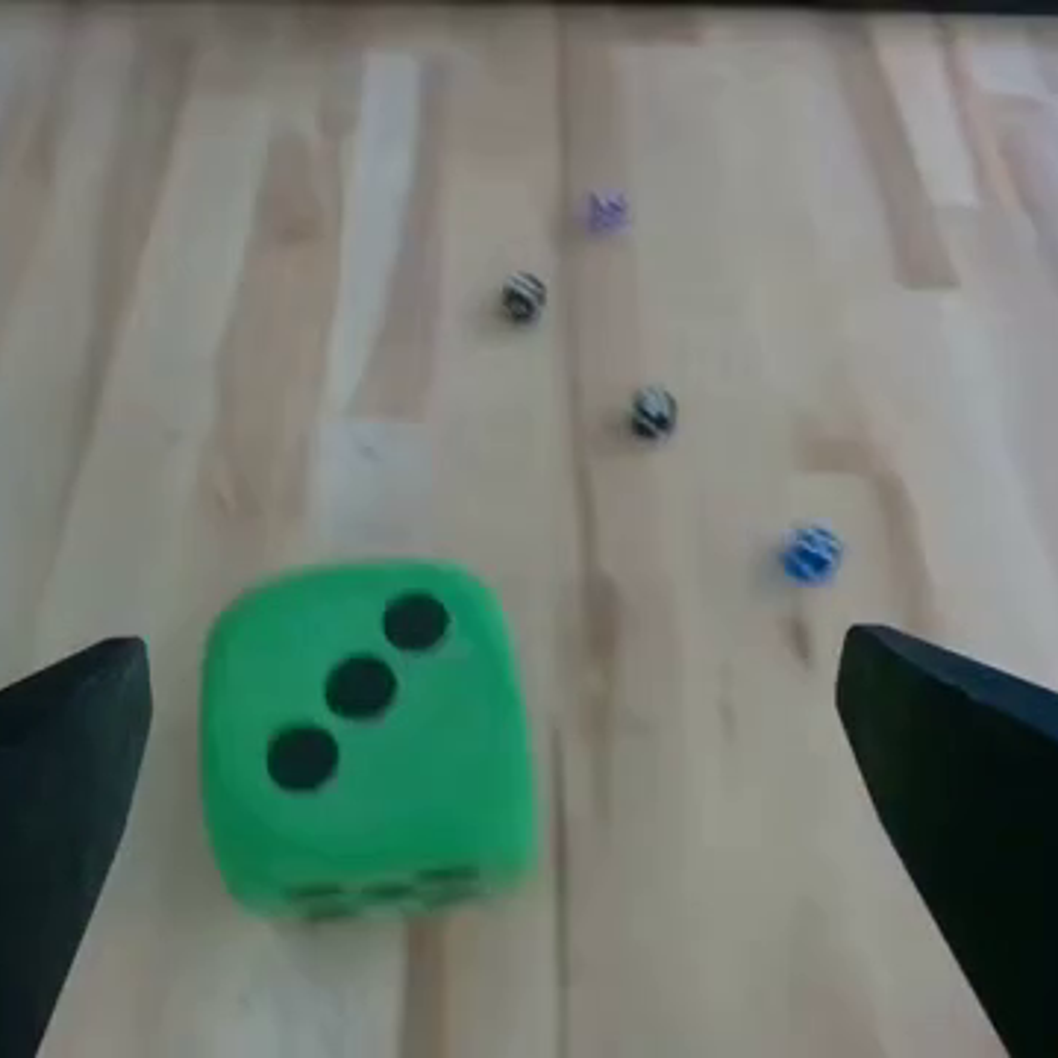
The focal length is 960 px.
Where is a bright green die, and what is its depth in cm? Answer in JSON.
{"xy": [368, 789], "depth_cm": 21.8}
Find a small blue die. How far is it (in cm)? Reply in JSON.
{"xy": [815, 548], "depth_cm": 32.5}
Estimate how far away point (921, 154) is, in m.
0.450
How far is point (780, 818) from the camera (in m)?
0.292
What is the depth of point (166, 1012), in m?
0.265
